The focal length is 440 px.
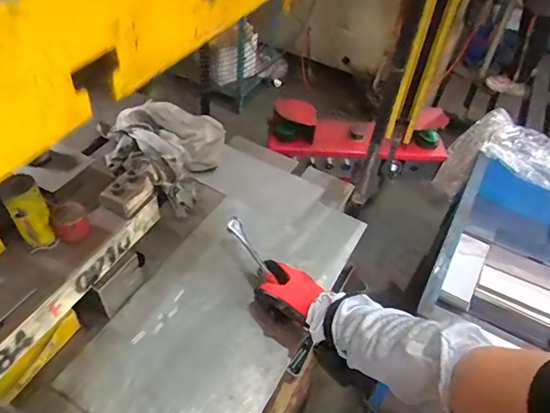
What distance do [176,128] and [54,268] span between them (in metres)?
0.447

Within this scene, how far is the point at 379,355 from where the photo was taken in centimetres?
46.8

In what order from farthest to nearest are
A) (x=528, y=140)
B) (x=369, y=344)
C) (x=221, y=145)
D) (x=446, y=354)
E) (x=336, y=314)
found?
(x=528, y=140)
(x=221, y=145)
(x=336, y=314)
(x=369, y=344)
(x=446, y=354)

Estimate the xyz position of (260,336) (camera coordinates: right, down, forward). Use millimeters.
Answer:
(-22, 194, 666)

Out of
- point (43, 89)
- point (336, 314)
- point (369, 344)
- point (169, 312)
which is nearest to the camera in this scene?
point (43, 89)

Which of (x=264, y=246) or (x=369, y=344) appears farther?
(x=264, y=246)

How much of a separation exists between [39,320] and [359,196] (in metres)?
0.581

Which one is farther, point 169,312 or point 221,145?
point 221,145

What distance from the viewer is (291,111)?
1325 mm

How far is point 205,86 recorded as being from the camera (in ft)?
7.858

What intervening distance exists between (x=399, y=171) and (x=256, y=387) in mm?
1041

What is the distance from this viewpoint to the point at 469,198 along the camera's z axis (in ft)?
5.460

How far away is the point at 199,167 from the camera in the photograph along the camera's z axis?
2.908ft

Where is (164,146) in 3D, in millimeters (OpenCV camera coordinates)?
(-211, -114, 866)

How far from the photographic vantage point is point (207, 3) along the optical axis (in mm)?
374

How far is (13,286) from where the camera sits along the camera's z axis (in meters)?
0.558

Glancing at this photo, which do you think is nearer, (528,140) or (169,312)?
(169,312)

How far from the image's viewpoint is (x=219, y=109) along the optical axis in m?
2.739

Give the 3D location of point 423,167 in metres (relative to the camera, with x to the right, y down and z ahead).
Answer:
(0.495, -0.131, 1.462)

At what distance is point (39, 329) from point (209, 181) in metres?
0.417

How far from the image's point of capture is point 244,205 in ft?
2.876

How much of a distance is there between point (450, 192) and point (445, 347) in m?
1.331

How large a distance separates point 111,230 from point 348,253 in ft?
1.289
